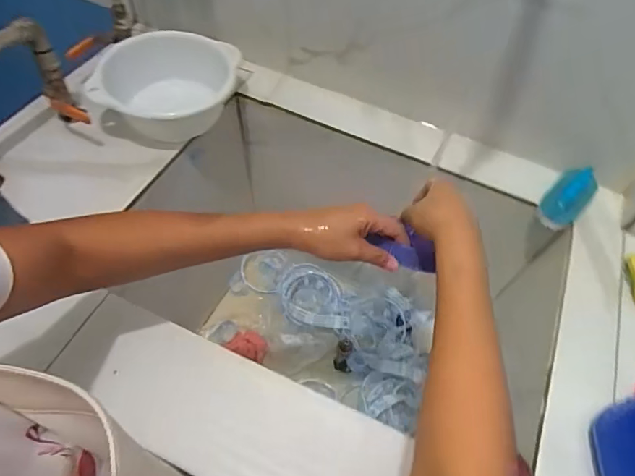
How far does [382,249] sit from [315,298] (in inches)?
22.00

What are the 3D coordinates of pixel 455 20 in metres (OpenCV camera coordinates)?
(0.195, -0.307, 0.647)

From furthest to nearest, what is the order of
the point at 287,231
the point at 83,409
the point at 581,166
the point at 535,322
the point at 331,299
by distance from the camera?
the point at 331,299 → the point at 535,322 → the point at 581,166 → the point at 287,231 → the point at 83,409

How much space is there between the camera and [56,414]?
0.278m

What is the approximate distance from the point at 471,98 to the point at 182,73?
47.4 cm

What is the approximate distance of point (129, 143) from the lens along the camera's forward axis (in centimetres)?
71.4

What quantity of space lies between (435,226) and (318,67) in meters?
0.484

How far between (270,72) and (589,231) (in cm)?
61.8

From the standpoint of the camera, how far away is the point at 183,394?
0.517 m

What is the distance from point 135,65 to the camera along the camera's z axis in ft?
2.441

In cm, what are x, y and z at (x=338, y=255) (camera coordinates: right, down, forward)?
(2.1, 1.8, 45.6)

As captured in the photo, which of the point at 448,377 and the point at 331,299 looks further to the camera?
the point at 331,299

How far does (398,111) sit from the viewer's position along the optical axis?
78.8cm

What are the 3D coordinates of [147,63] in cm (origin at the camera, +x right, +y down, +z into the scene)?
(-27.6, -28.4, 74.5)

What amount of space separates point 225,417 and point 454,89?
1.933 feet

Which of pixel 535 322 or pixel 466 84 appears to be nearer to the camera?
pixel 466 84

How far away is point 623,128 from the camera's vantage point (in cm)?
65.5

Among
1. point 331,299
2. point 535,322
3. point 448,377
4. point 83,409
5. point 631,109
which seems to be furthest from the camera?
point 331,299

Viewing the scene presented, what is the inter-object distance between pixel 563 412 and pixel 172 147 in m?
0.658

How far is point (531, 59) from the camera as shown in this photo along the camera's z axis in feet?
2.136

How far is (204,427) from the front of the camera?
50.5cm

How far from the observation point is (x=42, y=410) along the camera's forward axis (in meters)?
0.274

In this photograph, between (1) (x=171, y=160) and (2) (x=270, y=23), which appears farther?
(2) (x=270, y=23)
